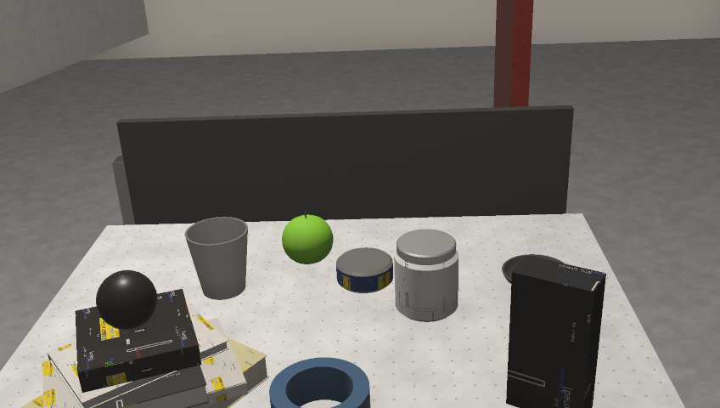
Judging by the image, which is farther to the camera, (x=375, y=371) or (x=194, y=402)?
(x=375, y=371)

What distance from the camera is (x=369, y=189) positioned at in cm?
152.4

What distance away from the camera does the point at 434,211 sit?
1.540 m

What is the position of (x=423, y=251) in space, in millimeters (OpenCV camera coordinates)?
(84, 63, 1032)

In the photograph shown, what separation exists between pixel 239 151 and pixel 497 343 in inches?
27.47

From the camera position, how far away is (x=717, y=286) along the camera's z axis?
2436mm

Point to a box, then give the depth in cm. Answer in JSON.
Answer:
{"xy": [554, 334], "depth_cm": 83.2}

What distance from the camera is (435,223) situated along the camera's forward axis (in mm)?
1340

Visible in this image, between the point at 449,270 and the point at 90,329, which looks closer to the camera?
the point at 90,329

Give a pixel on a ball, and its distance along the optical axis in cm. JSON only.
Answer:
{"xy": [126, 299], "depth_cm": 83.9}

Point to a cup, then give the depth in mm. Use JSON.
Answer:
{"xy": [220, 258], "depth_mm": 1102}

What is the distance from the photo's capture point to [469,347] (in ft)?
3.308

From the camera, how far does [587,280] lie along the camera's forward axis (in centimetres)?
80.6

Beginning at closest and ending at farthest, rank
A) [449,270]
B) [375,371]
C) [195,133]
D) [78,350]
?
[78,350]
[375,371]
[449,270]
[195,133]

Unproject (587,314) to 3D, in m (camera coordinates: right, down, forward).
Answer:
(0.235, 0.113, 0.801)

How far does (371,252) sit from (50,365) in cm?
47.6

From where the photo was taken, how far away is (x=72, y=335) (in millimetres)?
1073

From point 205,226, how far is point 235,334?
0.620ft

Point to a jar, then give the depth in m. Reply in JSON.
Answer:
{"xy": [426, 274], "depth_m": 1.028}

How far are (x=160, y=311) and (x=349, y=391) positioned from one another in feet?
0.781

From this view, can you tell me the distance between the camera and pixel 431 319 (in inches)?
41.59
